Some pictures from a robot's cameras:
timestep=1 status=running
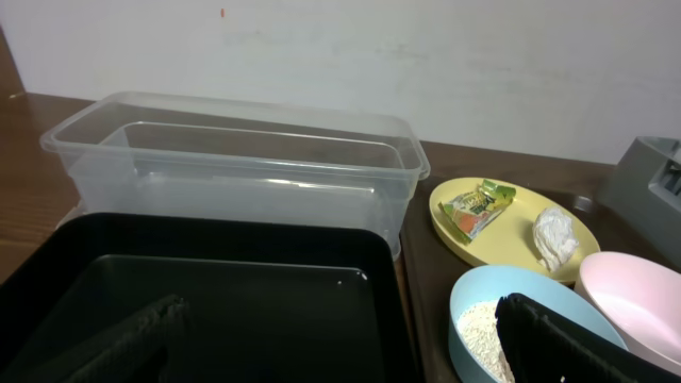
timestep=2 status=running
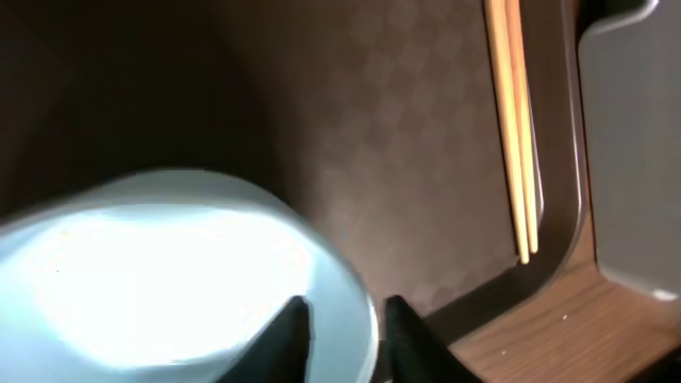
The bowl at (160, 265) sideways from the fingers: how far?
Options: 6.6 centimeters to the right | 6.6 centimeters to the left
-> 6.6 centimeters to the left
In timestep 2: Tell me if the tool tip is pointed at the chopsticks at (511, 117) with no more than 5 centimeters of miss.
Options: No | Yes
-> No
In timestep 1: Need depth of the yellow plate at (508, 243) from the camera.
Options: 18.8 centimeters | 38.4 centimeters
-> 38.4 centimeters
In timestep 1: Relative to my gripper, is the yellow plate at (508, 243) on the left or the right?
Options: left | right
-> right
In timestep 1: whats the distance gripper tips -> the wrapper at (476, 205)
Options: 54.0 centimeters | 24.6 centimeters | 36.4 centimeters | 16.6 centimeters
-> 36.4 centimeters
